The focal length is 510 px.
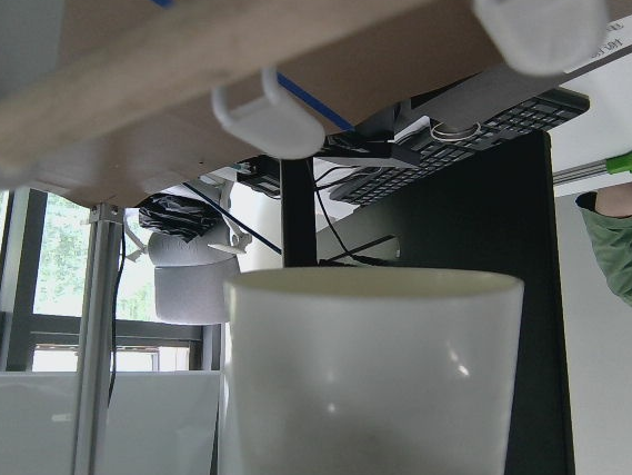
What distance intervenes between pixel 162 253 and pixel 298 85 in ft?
6.230

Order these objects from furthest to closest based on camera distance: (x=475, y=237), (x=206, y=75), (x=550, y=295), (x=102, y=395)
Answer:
(x=102, y=395)
(x=475, y=237)
(x=550, y=295)
(x=206, y=75)

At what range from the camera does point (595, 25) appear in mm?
91

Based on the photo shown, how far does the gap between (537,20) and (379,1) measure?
45mm

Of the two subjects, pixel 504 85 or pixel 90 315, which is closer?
pixel 504 85

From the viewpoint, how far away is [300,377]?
9.6 centimetres

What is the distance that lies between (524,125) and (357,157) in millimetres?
224

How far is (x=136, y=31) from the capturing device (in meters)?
0.078

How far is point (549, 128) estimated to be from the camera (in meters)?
0.677

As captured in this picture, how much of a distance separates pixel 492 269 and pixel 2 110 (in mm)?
393

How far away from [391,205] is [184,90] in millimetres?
503

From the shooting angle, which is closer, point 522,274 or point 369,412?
point 369,412

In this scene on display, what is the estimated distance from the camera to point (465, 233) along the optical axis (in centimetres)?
46.3

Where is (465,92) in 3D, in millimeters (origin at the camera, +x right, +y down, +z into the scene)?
(144, -138, 488)

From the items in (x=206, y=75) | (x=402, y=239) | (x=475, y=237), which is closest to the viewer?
(x=206, y=75)

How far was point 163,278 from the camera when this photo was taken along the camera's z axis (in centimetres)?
225.6

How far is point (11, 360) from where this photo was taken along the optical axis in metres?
1.801

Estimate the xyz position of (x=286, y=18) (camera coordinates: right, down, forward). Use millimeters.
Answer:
(-4, -28, 65)

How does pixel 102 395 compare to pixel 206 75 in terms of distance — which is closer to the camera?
pixel 206 75

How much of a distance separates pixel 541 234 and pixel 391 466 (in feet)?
1.132

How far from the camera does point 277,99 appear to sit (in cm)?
12.0

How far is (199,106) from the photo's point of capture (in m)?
0.435

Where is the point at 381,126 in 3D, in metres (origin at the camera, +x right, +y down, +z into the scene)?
(0.078, -0.132, 0.609)
